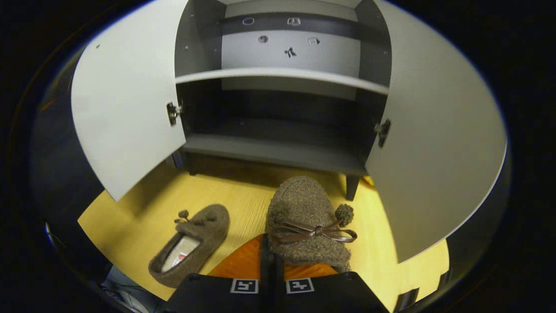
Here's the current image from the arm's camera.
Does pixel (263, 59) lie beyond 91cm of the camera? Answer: Nope.
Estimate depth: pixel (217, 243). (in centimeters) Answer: About 23.6cm.
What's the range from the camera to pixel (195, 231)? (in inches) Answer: About 8.5in.
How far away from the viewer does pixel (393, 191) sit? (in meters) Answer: About 0.181m.
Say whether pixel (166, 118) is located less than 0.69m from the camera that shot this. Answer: Yep.
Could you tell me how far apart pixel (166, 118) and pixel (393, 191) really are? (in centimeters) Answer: About 47.1cm.
